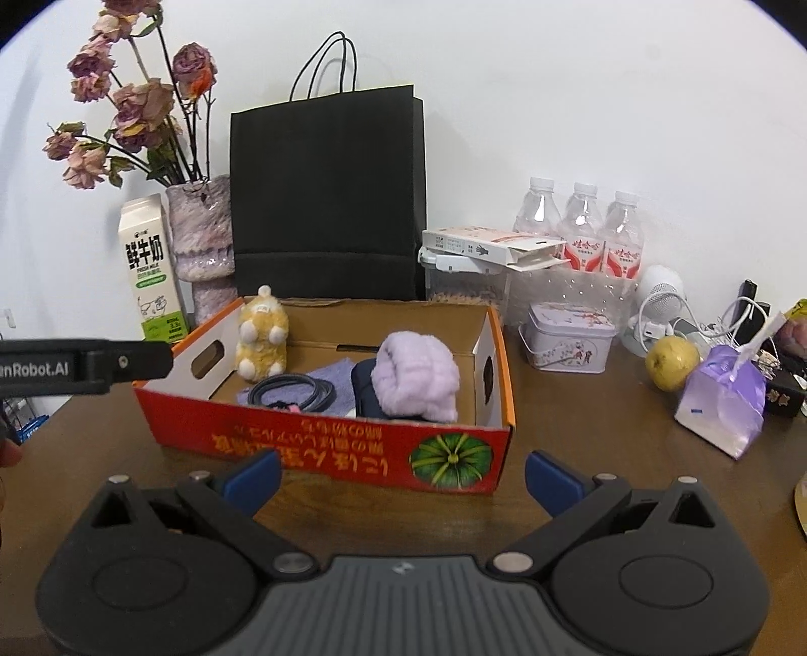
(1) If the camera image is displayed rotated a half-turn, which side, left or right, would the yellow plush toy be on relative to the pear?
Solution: right
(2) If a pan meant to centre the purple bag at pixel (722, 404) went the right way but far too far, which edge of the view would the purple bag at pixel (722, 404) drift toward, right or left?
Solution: left
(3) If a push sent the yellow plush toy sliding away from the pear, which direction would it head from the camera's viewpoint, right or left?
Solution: left
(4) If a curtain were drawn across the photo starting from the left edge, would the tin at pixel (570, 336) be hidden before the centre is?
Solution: no
